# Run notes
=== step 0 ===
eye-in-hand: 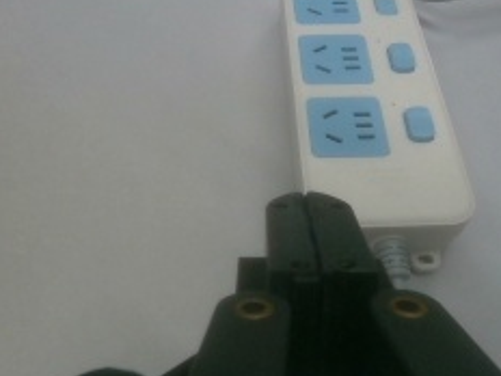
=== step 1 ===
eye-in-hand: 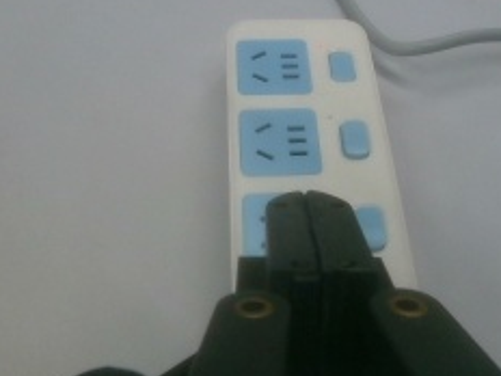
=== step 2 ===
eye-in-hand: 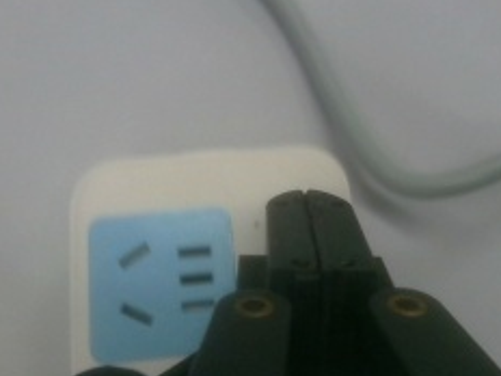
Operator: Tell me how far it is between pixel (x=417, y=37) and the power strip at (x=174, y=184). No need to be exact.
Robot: The straight-line distance between pixel (x=417, y=37) and the power strip at (x=174, y=184) is 0.11 m.
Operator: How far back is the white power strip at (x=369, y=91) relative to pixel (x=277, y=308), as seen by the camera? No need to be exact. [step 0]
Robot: The white power strip at (x=369, y=91) is more remote from the camera than pixel (x=277, y=308) by 0.15 m.
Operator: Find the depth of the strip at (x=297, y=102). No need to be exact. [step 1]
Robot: The strip at (x=297, y=102) appears at a camera distance of 0.21 m.
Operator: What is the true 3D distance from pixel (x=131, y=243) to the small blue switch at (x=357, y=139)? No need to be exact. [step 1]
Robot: The estimated distance from the small blue switch at (x=357, y=139) to pixel (x=131, y=243) is 0.11 m.
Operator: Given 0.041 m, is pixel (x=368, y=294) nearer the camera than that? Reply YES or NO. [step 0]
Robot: NO
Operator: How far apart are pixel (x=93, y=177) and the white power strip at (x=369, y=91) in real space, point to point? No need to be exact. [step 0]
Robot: The actual distance between pixel (x=93, y=177) and the white power strip at (x=369, y=91) is close to 0.14 m.
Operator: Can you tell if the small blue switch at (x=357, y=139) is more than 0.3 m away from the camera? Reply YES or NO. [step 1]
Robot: NO
